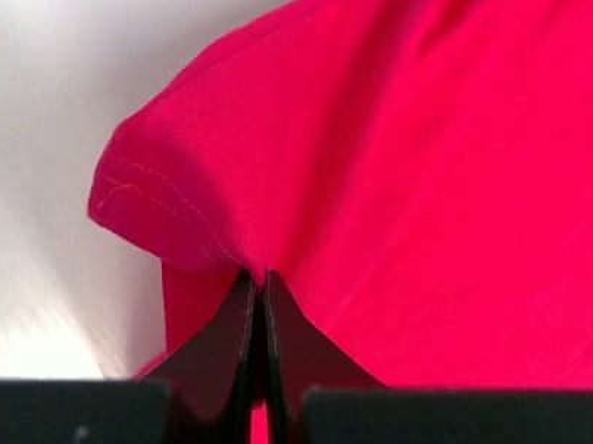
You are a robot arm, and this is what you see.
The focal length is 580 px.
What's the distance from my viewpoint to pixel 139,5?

26.6 centimetres

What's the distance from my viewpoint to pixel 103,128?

26.7 centimetres

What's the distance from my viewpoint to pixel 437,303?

22.2 centimetres

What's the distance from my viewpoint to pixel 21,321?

26.5 centimetres

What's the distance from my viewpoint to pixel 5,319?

26.3 centimetres

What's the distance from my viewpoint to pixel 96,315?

27.4 centimetres

